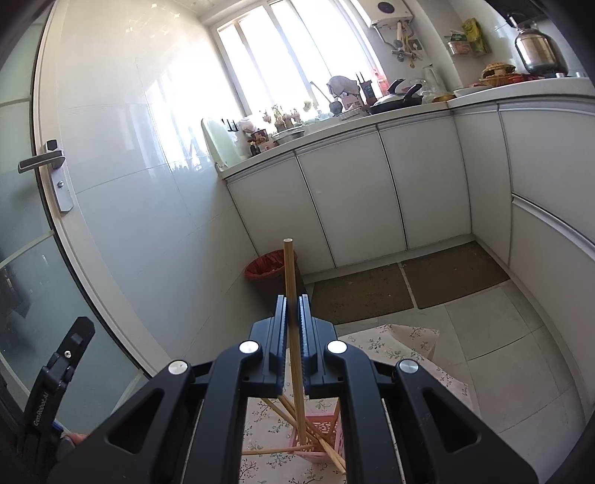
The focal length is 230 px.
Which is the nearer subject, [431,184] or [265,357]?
[265,357]

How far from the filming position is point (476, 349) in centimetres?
52.6

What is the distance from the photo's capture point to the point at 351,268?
1231 millimetres

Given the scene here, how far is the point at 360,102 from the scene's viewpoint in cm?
119.4

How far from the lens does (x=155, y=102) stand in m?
0.706

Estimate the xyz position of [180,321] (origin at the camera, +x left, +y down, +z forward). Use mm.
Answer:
(381, 251, 676)

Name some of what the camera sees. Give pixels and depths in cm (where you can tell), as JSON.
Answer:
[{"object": "pink basket", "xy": [324, 428], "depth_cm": 28.3}, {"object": "red-lined waste bin", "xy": [270, 266]}, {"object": "metal handle", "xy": [41, 162]}]

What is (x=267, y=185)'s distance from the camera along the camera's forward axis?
1.096 metres

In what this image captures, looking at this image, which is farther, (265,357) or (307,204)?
(307,204)

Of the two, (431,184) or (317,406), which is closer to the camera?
(317,406)

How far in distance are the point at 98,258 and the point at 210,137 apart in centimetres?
90.3

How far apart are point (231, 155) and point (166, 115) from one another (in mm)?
489

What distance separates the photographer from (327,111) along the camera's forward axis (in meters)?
1.398

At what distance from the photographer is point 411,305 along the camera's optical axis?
866 mm

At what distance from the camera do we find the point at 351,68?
1.244 m

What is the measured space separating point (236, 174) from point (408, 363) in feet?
3.789

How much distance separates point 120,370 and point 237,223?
3.011 ft

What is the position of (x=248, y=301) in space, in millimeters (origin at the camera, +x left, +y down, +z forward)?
(220, 272, 1089)
